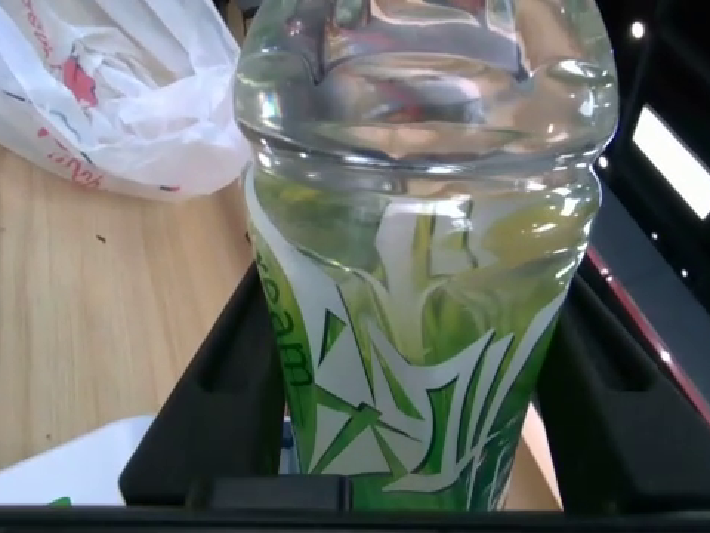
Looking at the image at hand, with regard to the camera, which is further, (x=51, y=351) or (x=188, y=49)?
(x=188, y=49)

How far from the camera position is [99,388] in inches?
8.80

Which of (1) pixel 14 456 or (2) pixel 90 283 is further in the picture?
(2) pixel 90 283

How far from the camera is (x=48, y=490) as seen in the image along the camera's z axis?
127 mm

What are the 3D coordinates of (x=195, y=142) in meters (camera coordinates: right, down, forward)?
(-0.091, -0.071, 0.282)

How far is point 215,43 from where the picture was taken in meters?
0.433

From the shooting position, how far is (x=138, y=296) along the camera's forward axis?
28.6cm

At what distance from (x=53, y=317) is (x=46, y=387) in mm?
36

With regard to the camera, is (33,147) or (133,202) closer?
(33,147)

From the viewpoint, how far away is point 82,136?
23.0cm

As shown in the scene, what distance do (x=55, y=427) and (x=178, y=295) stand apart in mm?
141

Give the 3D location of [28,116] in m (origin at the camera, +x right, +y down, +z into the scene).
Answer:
(-0.147, -0.068, 0.223)

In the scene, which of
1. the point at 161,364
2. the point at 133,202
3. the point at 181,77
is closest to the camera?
the point at 161,364

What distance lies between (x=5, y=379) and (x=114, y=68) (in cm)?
29.7

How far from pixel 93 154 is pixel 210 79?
7.88 inches

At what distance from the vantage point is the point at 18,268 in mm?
218

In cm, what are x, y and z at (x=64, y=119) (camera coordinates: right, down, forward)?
(-13.2, -6.7, 22.4)

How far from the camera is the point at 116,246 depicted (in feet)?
0.958

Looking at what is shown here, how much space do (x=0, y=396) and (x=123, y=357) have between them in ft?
0.226

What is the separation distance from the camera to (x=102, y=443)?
0.433ft

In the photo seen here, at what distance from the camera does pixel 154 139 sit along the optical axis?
0.833ft

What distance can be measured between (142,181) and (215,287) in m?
0.125

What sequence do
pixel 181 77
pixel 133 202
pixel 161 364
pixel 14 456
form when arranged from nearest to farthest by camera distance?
pixel 14 456 → pixel 161 364 → pixel 133 202 → pixel 181 77
